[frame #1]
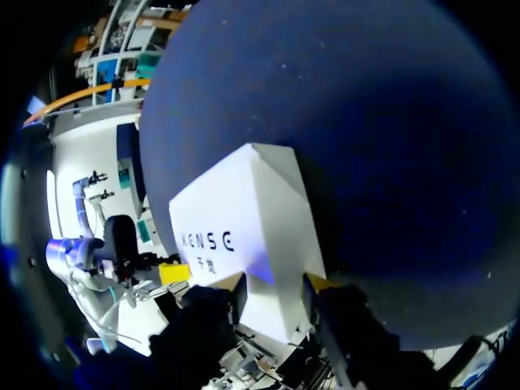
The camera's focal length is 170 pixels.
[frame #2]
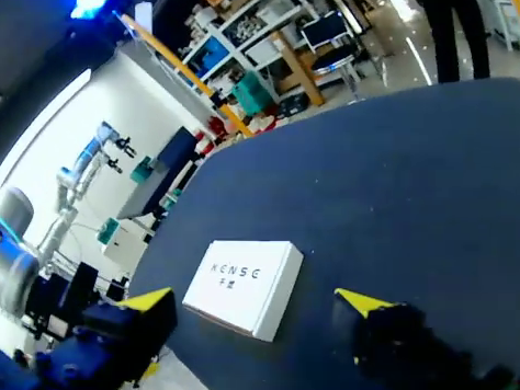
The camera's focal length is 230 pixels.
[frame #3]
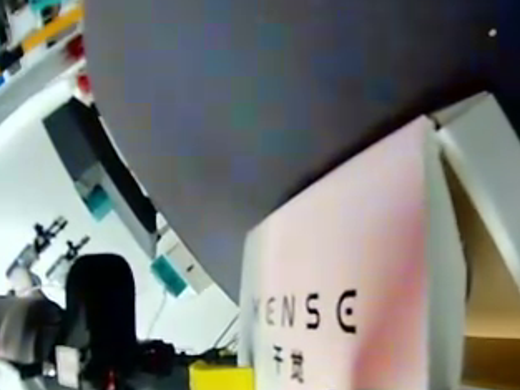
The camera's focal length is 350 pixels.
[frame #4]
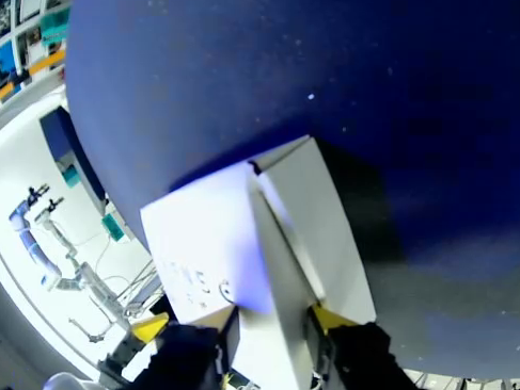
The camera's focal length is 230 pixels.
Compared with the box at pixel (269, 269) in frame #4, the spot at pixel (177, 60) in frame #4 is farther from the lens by 1.4 in.
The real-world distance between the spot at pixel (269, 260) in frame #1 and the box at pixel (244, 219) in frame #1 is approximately 1.2 in.
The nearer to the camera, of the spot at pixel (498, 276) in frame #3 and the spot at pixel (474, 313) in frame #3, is the spot at pixel (498, 276) in frame #3.
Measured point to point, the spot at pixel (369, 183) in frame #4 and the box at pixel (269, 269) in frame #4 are 2.3 in apart.
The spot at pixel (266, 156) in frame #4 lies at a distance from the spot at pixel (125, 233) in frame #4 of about 114.4 in.
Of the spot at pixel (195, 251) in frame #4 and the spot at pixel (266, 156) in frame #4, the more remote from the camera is the spot at pixel (195, 251) in frame #4.
